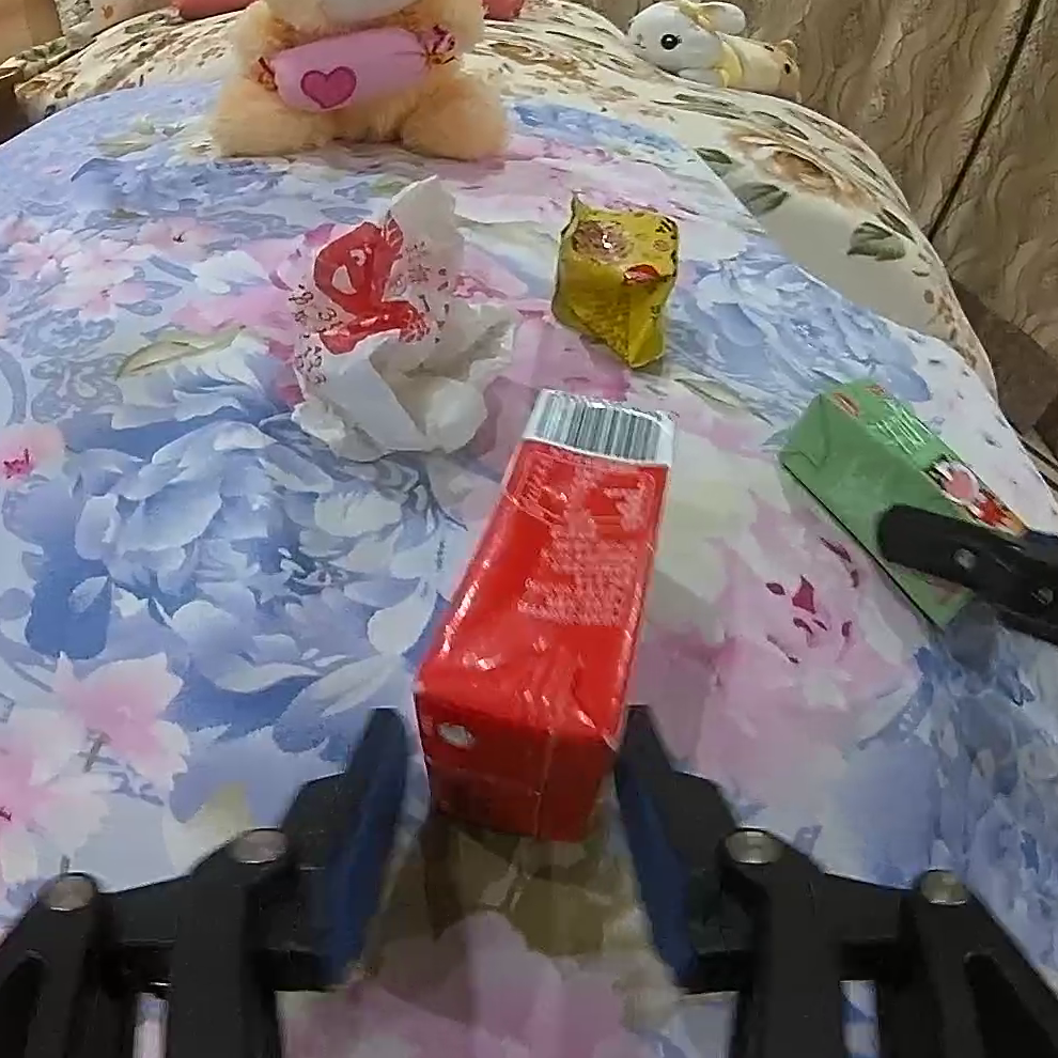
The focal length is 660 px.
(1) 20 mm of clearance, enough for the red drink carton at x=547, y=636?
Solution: No.
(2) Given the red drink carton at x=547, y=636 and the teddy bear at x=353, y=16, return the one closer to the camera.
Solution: The red drink carton.
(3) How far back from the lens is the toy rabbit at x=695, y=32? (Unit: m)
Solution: 0.708 m.
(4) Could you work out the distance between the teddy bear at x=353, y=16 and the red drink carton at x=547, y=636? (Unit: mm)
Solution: 351 mm.
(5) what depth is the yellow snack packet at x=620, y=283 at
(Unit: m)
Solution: 0.221 m.
